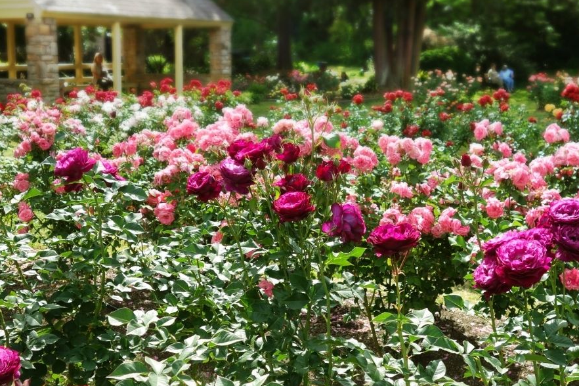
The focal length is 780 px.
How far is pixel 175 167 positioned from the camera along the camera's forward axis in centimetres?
401

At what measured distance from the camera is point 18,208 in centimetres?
409

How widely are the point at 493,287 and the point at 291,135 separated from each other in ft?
4.34

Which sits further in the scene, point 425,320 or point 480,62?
point 480,62

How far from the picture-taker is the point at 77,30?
21.3 metres

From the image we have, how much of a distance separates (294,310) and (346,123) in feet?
19.3

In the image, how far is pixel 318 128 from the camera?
3.20 m

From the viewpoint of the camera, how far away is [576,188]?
18.5ft

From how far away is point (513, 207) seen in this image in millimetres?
4152

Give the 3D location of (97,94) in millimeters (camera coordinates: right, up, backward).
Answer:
(-1996, 1021, -8063)

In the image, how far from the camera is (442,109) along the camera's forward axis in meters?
10.7

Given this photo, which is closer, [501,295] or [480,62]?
[501,295]

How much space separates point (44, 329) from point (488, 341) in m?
1.51

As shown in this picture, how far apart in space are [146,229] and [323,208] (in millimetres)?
1639

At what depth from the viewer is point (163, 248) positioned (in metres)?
3.30

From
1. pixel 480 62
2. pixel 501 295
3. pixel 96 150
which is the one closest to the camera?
pixel 501 295

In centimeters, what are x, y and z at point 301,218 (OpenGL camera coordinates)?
(4, -8, -242)

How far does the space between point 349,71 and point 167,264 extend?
31493mm

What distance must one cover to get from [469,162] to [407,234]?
1.23m

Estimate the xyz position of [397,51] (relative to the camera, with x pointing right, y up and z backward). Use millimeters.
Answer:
(3272, 4290, -23480)

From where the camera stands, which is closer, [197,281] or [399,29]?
[197,281]

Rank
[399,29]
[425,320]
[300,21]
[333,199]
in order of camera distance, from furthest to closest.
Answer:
[300,21] → [399,29] → [333,199] → [425,320]

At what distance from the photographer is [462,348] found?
2.44 m
